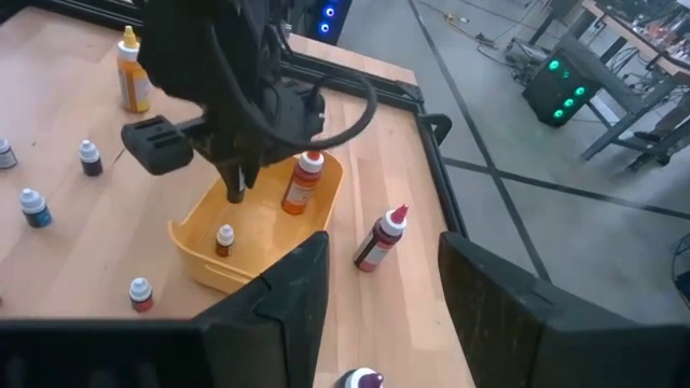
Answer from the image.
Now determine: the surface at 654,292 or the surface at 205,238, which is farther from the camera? the surface at 654,292
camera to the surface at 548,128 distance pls approx. 316.0 cm
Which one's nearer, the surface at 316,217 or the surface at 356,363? the surface at 356,363
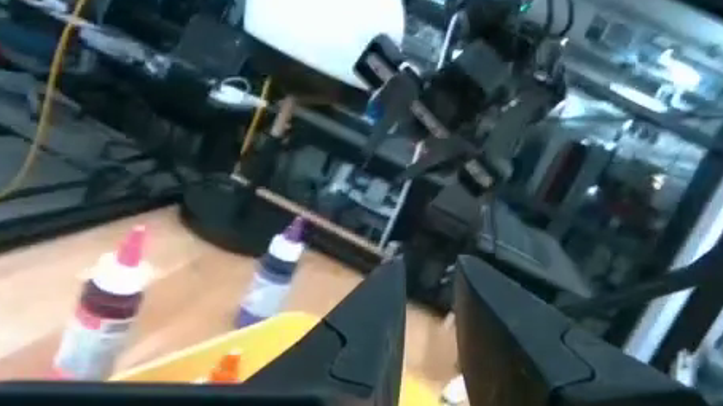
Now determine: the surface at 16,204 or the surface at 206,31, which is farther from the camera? the surface at 206,31
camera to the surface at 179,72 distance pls approx. 224.7 cm
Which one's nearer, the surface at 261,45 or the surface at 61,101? the surface at 261,45
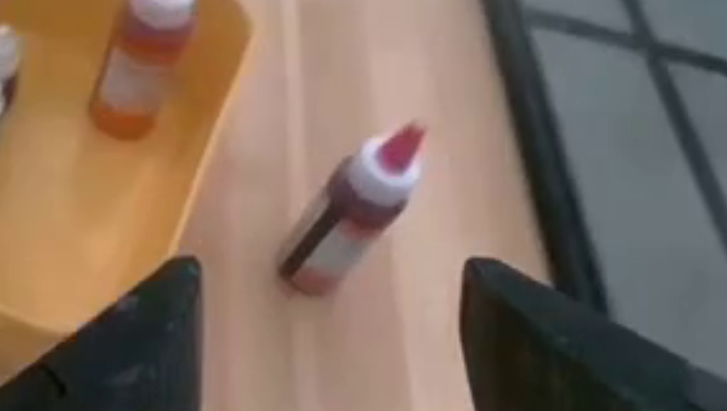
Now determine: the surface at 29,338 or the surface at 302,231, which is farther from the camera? the surface at 302,231
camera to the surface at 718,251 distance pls approx. 196.3 cm
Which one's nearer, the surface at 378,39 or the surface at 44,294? the surface at 44,294
